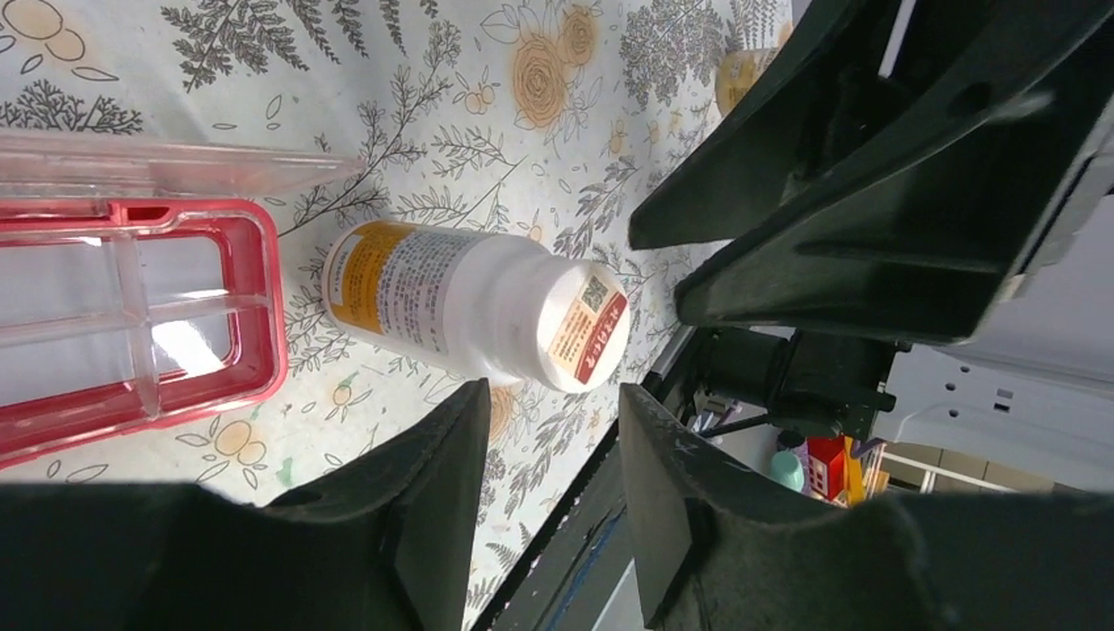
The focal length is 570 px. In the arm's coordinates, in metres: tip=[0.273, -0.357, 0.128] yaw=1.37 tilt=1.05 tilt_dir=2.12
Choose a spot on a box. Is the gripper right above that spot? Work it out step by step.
Box: pixel (262, 316)
Spot straight below the gripper: (426, 356)
Error right in the picture ≈ -0.028 m
Error up in the picture ≈ 0.011 m
Picture right, in the arm's axes = (cos(yaw), sin(yaw)) = (cos(1.37), sin(1.37)) = (0.199, 0.980)
Picture up, in the arm's axes = (-sin(yaw), cos(yaw)) = (-0.980, 0.199)
Move = error right × picture right + error up × picture up = -0.028 × (0.199, 0.980) + 0.011 × (-0.980, 0.199) = (-0.016, -0.025) m
New position = tip + move = (0.273, -0.357) + (-0.016, -0.025) = (0.257, -0.382) m
Distance to move = √((-0.016)² + (-0.025)²) = 0.030 m
Lined up (within 0.02 m)? 0.030 ≥ 0.02, so no
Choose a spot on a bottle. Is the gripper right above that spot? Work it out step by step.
Bottle: pixel (459, 306)
Spot straight below the gripper: (426, 356)
Error right in the picture ≈ 0.002 m
Error up in the picture ≈ 0.018 m
Picture right, in the arm's axes = (cos(yaw), sin(yaw)) = (cos(1.37), sin(1.37)) = (0.199, 0.980)
Picture up, in the arm's axes = (-sin(yaw), cos(yaw)) = (-0.980, 0.199)
Move = error right × picture right + error up × picture up = 0.002 × (0.199, 0.980) + 0.018 × (-0.980, 0.199) = (-0.017, 0.006) m
New position = tip + move = (0.273, -0.357) + (-0.017, 0.006) = (0.256, -0.351) m
Distance to move = √((-0.017)² + 0.006²) = 0.018 m
Lined up (within 0.02 m)? 0.018 < 0.02, so yes
